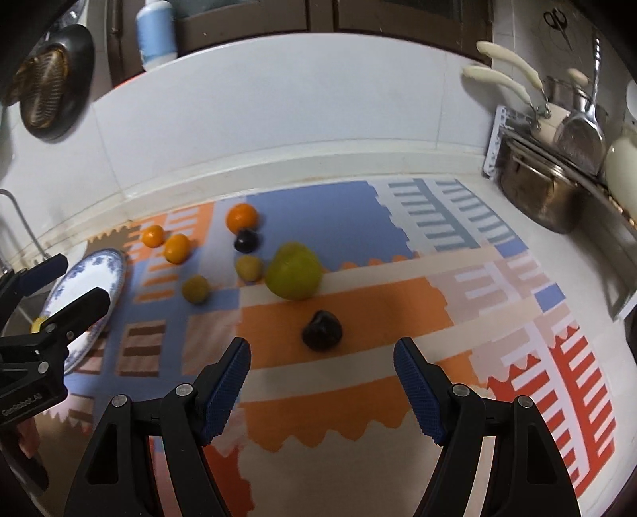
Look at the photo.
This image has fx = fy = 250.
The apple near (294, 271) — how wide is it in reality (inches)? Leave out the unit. 1.7
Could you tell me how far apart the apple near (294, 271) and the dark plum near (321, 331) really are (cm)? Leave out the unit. 5.0
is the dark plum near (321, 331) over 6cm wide No
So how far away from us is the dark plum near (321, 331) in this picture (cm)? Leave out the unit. 16.9
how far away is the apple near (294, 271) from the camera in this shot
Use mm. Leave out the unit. 187
